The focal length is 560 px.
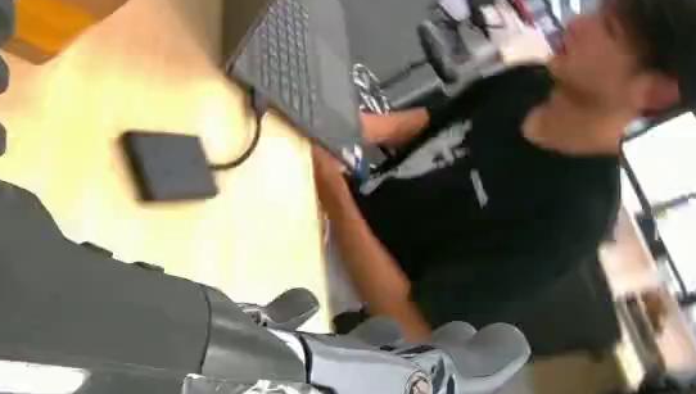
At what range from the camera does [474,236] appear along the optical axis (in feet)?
2.787

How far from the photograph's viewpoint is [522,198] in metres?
0.829

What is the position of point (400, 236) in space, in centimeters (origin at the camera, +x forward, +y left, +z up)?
(92.4, -8.8, -6.6)

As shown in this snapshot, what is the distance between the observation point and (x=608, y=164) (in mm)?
814

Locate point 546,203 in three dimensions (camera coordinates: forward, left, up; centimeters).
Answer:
(81.1, -29.5, -1.0)

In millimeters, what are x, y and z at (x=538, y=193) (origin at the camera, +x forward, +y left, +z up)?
(819, -287, 6)

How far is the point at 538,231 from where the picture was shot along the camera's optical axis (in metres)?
0.801

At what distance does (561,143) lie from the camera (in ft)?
2.723

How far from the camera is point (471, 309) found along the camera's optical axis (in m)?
0.810

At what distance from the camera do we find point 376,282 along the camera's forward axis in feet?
2.766

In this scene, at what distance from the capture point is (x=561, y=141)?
0.830m

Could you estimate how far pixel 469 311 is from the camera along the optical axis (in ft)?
2.659
